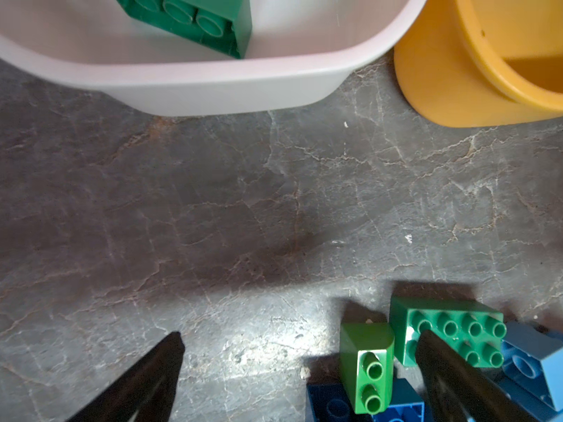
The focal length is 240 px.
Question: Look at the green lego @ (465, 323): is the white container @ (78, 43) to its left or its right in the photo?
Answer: Left

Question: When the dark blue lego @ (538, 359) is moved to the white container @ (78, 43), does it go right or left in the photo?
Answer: Left

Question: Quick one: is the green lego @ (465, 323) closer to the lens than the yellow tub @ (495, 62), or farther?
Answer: Farther

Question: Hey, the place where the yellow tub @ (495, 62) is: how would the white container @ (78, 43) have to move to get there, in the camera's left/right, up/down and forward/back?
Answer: 17.2 cm to the right, 1.9 cm down, 1.9 cm back

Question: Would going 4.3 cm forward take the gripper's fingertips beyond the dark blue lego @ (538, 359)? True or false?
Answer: True

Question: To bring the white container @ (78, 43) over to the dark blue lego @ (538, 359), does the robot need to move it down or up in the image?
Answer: Down

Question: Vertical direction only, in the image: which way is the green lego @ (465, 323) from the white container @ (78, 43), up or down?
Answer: Down

